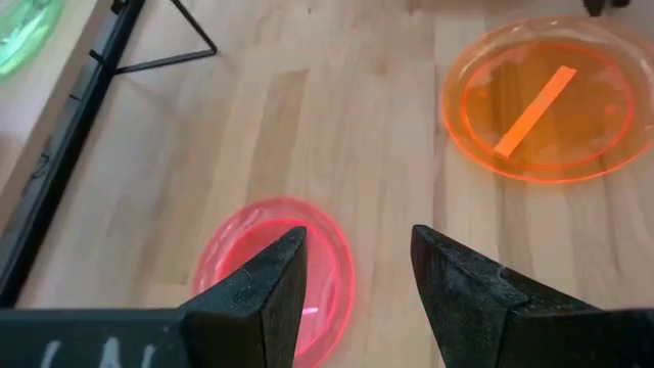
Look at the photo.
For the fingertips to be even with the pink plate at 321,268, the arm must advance 14.6 centimeters.
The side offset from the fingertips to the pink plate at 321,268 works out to 1.8 centimeters to the left.
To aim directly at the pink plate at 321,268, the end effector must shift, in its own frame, down.
